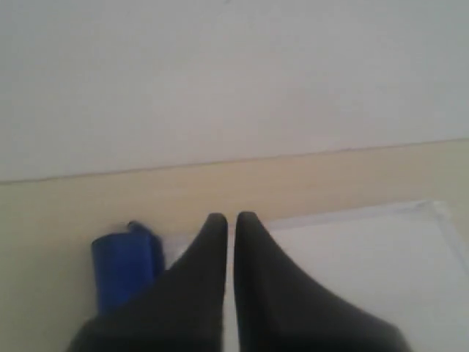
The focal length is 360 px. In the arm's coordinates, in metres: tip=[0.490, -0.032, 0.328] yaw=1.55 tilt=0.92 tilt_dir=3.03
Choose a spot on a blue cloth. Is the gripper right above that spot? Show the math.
Blue cloth: pixel (123, 268)
Where the gripper would land: (195, 346)
Gap right in the picture: about -0.087 m
Gap up in the picture: about 0.074 m
Picture right, in the arm's axes = (cos(yaw), sin(yaw)) = (cos(1.55), sin(1.55)) = (0.021, 1.000)
Picture up, in the arm's axes = (-sin(yaw), cos(yaw)) = (-1.000, 0.021)
Move = gap right * picture right + gap up * picture up = -0.087 * (0.021, 1.000) + 0.074 * (-1.000, 0.021) = (-0.076, -0.085) m
New position = tip + move = (0.490, -0.032) + (-0.076, -0.085) = (0.414, -0.117) m
Length of the move = sqrt((-0.076)^2 + (-0.085)^2) = 0.114 m
Lined up (within 0.02 m)? 0.114 >= 0.02, so no
